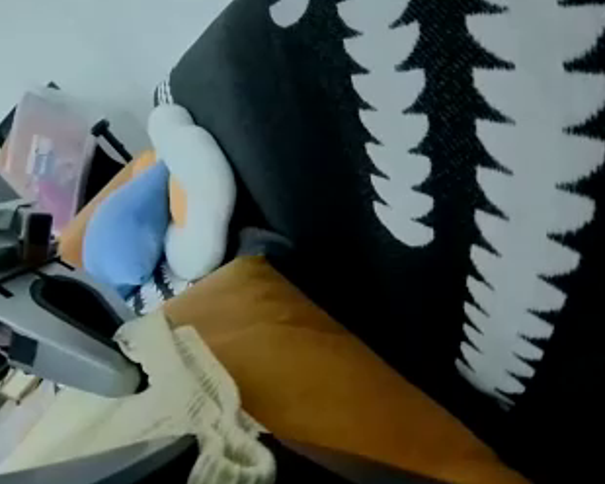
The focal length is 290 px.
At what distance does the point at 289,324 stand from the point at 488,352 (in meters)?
0.125

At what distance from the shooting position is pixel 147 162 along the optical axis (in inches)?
29.87

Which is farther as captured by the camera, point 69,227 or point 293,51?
point 69,227

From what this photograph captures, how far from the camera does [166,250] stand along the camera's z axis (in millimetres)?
485

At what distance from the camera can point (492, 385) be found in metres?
0.158

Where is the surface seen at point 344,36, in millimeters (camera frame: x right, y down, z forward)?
(25, -104, 141)

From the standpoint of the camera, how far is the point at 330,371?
0.157 meters

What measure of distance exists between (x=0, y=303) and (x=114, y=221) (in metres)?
0.417

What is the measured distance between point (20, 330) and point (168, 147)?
15.92 inches

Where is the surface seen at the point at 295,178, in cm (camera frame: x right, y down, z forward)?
(-0.5, -5.7, 27.0)

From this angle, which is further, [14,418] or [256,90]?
[14,418]

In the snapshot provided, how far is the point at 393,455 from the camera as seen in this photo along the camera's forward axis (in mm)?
109

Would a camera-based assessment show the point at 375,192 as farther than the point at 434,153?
Yes

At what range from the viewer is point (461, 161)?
12.0 centimetres

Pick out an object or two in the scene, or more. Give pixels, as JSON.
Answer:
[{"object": "shorts", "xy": [194, 385]}]

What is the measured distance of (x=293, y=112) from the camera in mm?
216

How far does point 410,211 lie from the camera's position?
162 mm

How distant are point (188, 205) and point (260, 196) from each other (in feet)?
0.481
